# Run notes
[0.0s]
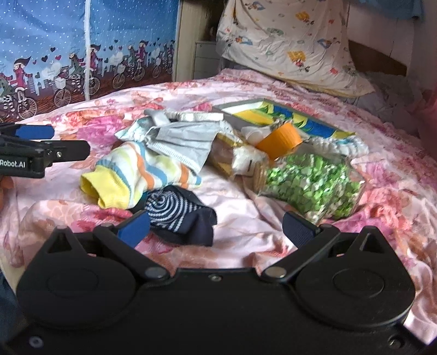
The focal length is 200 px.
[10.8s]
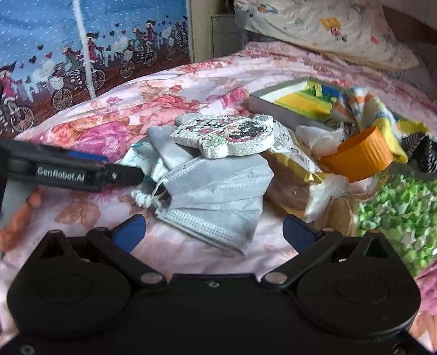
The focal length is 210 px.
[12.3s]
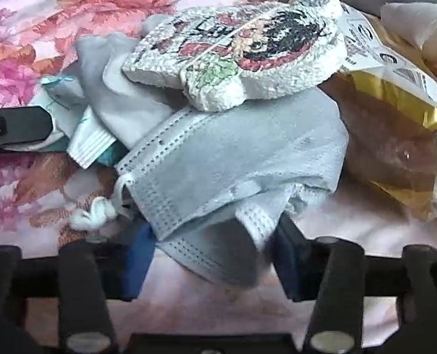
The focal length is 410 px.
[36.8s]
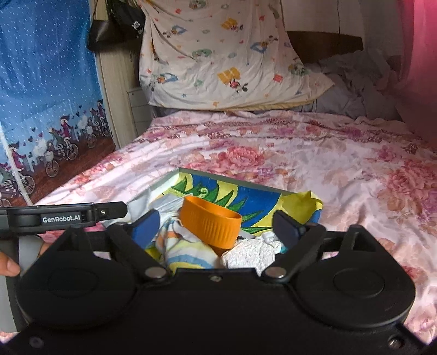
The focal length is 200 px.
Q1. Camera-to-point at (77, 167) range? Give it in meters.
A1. about 1.168m

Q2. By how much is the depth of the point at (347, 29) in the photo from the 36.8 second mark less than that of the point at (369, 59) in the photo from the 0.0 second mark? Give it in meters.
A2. 0.169m

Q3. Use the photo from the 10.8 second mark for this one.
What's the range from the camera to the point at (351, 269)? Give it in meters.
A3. about 0.056m

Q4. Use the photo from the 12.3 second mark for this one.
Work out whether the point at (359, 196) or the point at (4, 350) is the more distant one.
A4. the point at (359, 196)

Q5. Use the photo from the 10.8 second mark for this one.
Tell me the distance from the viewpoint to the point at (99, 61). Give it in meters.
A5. about 0.812m

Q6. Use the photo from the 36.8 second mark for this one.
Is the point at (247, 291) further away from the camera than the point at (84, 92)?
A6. no

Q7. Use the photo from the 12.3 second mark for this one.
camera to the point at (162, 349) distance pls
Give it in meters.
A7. about 0.062m

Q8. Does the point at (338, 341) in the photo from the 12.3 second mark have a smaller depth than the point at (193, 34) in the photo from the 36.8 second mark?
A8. yes

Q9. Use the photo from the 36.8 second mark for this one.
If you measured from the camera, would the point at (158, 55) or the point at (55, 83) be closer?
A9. the point at (55, 83)

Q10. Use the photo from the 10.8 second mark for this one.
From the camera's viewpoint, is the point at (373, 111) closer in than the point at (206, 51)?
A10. yes

